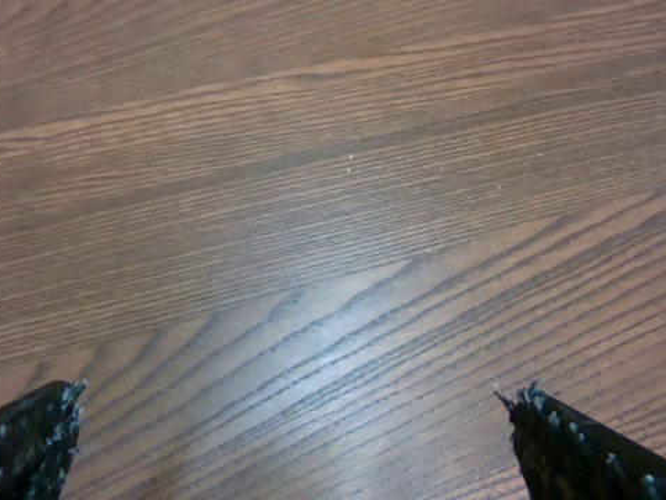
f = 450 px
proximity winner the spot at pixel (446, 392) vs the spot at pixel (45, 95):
spot at pixel (446, 392)
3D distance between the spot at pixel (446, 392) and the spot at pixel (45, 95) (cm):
32.2
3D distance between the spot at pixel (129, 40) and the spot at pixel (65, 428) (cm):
31.8
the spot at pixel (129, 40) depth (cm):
32.4
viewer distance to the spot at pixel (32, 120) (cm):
28.8
